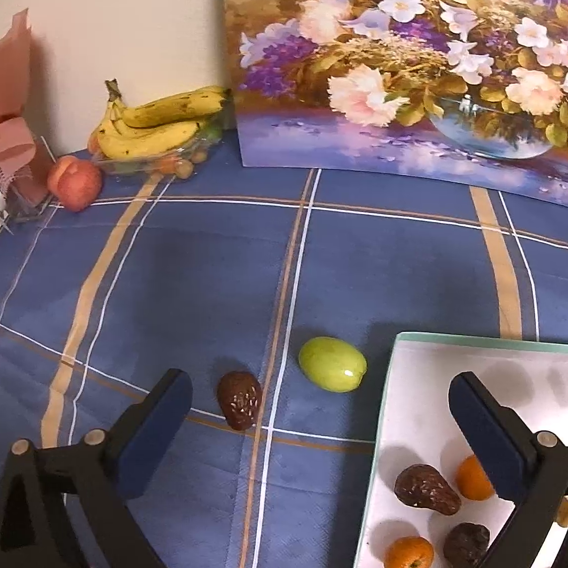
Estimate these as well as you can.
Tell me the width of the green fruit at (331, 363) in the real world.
About 4.9 centimetres.

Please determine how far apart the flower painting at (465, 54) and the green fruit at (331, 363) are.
About 32.4 centimetres.

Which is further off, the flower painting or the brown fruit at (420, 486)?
The flower painting.

